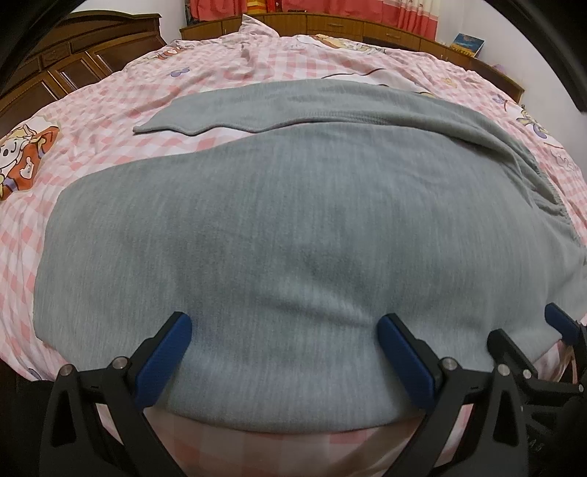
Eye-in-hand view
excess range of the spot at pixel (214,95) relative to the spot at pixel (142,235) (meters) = 0.15
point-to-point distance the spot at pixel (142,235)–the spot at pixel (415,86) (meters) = 0.43
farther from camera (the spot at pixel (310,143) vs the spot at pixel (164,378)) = spot at pixel (310,143)
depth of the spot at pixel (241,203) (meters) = 0.11
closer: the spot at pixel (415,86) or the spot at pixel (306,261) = spot at pixel (306,261)
